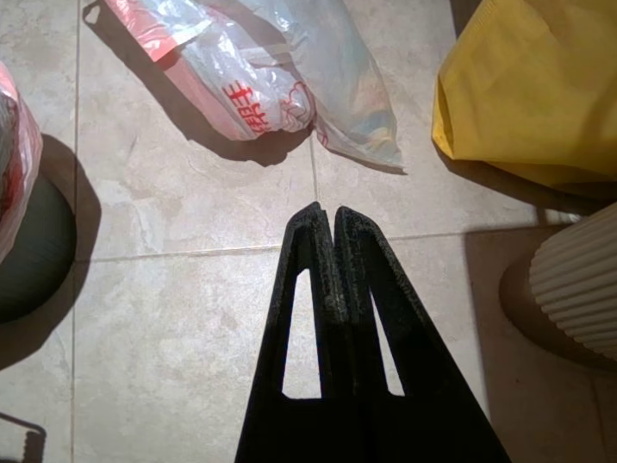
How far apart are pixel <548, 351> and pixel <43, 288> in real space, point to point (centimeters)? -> That's roughly 59.8 cm.
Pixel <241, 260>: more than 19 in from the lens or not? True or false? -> true
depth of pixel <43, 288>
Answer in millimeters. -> 629 mm from the camera.
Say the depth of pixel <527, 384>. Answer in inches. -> It's roughly 26.0 in from the lens.
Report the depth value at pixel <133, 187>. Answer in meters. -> Roughly 0.693 m.
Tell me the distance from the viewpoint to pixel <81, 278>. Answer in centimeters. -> It's 67.1 cm away.
